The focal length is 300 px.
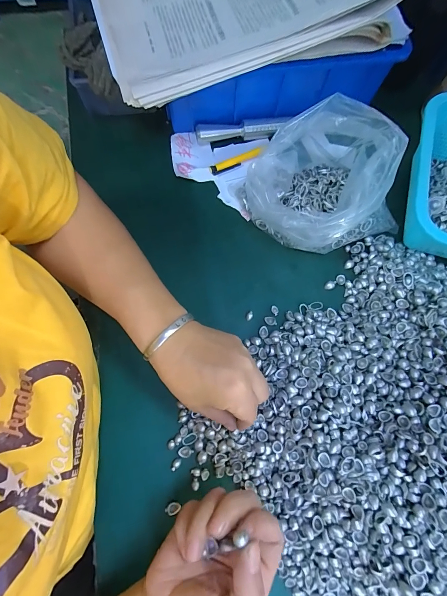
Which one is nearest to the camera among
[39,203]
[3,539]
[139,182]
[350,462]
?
[3,539]

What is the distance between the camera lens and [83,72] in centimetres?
34.9

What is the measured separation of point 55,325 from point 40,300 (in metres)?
0.02

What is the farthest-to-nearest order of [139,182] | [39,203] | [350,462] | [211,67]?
[139,182], [211,67], [350,462], [39,203]

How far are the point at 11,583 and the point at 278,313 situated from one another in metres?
0.28

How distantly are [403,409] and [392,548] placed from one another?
4.54 inches

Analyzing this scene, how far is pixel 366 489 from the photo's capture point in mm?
257

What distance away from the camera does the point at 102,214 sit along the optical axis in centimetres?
27.7

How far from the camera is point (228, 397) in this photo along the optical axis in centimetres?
23.0

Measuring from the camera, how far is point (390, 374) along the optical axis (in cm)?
29.5

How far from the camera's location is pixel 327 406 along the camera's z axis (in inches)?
10.96

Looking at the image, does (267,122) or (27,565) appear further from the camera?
(267,122)

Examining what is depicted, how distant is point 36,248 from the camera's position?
0.25 metres

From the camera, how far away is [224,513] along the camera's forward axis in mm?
208

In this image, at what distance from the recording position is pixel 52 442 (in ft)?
0.60

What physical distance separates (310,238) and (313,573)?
309mm

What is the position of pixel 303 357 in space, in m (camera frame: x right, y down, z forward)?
(0.082, 0.061, 0.302)

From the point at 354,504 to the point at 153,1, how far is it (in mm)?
540

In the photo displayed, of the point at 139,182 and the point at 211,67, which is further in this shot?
the point at 139,182

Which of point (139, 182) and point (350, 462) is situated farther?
point (139, 182)

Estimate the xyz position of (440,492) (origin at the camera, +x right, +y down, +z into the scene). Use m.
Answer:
(0.185, 0.166, 0.249)

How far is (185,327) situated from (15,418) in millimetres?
128

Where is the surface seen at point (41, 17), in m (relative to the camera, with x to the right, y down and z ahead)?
(-1.004, -1.548, 1.663)
